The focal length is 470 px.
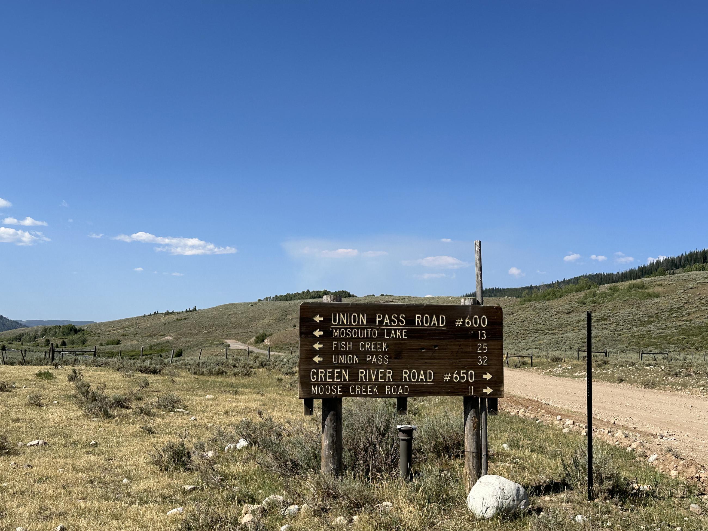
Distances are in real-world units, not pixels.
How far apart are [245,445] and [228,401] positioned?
612cm

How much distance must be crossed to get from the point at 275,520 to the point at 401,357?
2267 millimetres

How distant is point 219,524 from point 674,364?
25089 millimetres

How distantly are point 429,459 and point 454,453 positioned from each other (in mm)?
532

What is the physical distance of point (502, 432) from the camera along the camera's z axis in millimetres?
9094

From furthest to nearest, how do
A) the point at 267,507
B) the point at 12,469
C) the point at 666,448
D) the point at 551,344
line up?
the point at 551,344 → the point at 666,448 → the point at 12,469 → the point at 267,507

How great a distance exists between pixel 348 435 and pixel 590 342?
3.44 m

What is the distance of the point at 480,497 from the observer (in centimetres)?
492

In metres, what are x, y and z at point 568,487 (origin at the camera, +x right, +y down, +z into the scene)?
(2.63, 2.72, 5.81)

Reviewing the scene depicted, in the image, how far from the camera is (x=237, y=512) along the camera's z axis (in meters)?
5.05

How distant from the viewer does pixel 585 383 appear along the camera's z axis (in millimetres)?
20812

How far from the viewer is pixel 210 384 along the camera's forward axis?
59.2ft

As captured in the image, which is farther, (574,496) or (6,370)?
(6,370)

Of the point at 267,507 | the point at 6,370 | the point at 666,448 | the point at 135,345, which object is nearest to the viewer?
the point at 267,507

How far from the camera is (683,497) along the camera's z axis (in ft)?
18.3

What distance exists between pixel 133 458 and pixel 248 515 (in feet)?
11.9

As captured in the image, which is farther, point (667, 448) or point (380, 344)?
point (667, 448)

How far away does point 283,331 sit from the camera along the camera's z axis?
71.4 meters

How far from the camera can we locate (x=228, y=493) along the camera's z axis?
5.64m

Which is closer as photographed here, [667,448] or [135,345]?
[667,448]

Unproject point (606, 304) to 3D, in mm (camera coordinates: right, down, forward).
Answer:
(30574, 4674, 57469)

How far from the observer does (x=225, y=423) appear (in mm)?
10578

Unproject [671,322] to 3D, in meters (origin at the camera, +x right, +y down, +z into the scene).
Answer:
(29.52, 5.26, 44.06)
